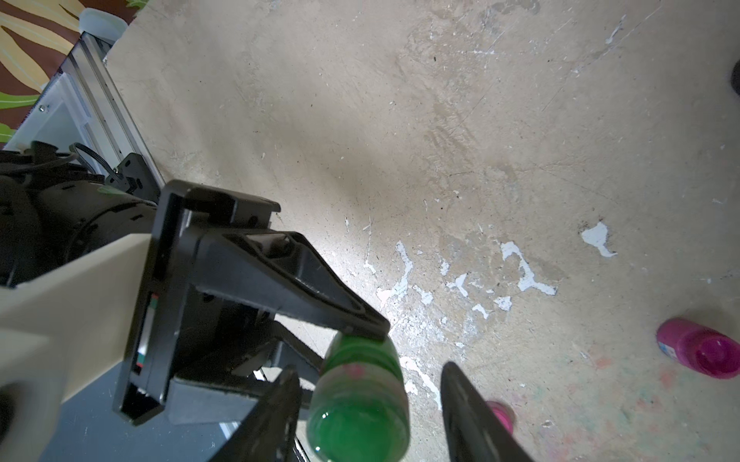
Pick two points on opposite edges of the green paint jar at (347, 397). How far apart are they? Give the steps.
True size ~ 3.1 cm
Opposite edges: (312, 397), (407, 397)
Size in pixels = 407 - 312 = 95 px
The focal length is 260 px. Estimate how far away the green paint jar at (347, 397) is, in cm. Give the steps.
Distance from the camera = focal length * true size / size in pixels = 260 * 3.1 / 95 = 8.5 cm
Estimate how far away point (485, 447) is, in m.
0.061
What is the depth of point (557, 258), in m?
0.244
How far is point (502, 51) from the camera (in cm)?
25.5
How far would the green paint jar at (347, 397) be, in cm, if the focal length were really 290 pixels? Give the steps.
Distance from the camera = focal length * true size / size in pixels = 290 * 3.1 / 95 = 9.5 cm
